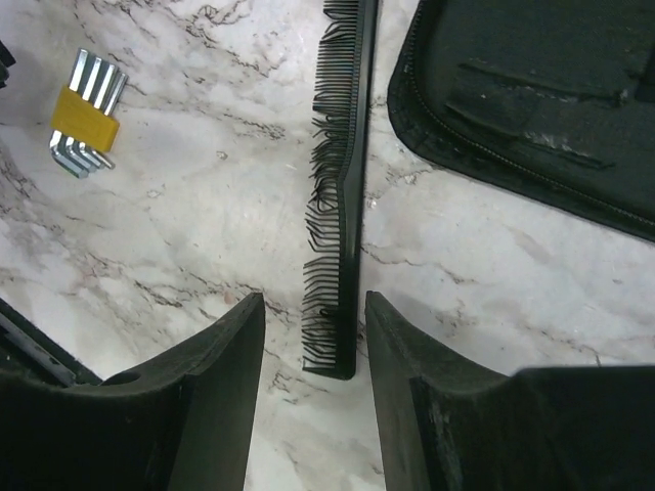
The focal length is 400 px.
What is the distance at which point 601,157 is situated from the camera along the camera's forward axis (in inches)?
5.29

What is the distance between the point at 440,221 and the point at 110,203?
16.7 centimetres

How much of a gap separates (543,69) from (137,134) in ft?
0.589

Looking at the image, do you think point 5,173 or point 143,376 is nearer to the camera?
point 143,376

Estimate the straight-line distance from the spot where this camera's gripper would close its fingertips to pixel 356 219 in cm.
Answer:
4.1

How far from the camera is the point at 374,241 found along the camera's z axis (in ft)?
0.559

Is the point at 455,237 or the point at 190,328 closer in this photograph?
the point at 455,237

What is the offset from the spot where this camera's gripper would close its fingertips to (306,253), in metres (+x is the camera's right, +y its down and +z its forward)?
(-0.005, -0.017, 0.031)

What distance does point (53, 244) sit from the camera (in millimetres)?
225

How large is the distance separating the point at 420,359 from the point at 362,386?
106mm

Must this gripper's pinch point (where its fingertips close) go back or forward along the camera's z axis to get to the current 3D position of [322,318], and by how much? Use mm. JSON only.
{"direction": "forward", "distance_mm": 33}

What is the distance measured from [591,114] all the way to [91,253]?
23.8cm

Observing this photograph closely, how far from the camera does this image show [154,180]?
19.8 cm

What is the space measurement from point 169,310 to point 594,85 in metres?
0.206

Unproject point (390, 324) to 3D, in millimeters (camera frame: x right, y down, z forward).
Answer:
(16, 20, 105)

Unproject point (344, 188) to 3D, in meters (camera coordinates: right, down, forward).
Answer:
(0.006, -0.025, 0.169)

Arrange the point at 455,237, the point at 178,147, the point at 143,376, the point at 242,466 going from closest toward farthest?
the point at 143,376 → the point at 242,466 → the point at 455,237 → the point at 178,147

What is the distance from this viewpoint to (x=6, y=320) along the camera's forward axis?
248 mm

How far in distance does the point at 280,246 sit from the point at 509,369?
0.359 feet

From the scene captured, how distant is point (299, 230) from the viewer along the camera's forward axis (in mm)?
179

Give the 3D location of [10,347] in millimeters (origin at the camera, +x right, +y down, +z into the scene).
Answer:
(-204, 64, 253)

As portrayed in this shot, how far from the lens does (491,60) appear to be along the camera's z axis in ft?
0.463

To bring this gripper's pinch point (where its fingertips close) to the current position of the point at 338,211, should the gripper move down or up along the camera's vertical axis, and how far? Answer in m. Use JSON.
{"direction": "up", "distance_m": 0.035}

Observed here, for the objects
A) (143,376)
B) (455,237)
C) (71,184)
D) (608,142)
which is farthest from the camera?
(71,184)

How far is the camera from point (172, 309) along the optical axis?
206 mm

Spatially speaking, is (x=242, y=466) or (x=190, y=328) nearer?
(x=242, y=466)

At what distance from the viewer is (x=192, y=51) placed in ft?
0.599
